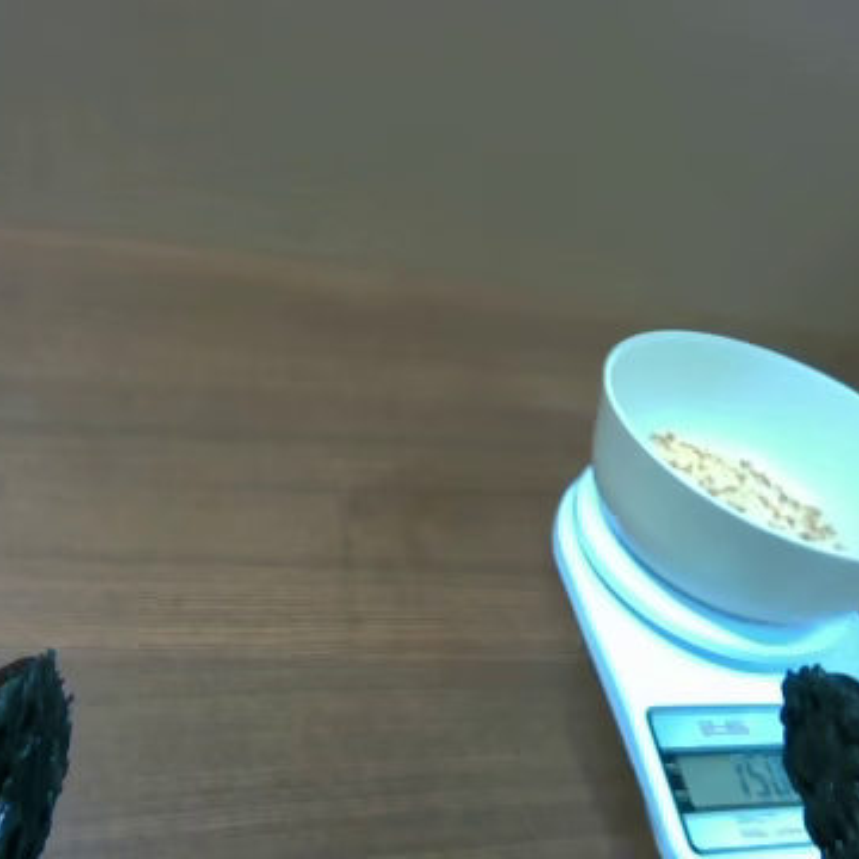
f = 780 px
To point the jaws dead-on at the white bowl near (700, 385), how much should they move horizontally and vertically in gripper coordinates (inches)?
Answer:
Move the gripper 5.4 inches right and 3.6 inches down.
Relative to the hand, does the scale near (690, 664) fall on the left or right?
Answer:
Right!
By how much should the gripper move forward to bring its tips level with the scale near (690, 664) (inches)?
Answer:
It's 7.2 inches.
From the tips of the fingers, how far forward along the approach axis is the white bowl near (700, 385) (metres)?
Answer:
Around 0.319 metres forward.
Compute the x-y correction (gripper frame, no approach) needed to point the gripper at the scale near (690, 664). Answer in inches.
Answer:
To line the gripper up with the scale near (690, 664) in its own frame, it should move 4.1 inches right and 6.4 inches down.
